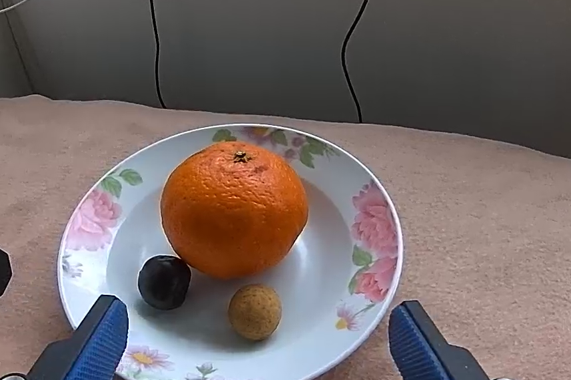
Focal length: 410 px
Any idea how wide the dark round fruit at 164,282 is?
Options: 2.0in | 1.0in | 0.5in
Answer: 1.0in
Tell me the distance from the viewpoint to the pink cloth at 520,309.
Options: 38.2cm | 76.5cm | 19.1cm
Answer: 19.1cm
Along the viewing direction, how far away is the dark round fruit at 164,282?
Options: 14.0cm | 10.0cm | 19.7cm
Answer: 19.7cm
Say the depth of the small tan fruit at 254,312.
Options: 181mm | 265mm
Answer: 181mm
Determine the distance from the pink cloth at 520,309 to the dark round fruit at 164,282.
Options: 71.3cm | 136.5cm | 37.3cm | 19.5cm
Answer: 19.5cm
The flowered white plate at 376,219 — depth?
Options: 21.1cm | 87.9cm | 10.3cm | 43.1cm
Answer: 21.1cm
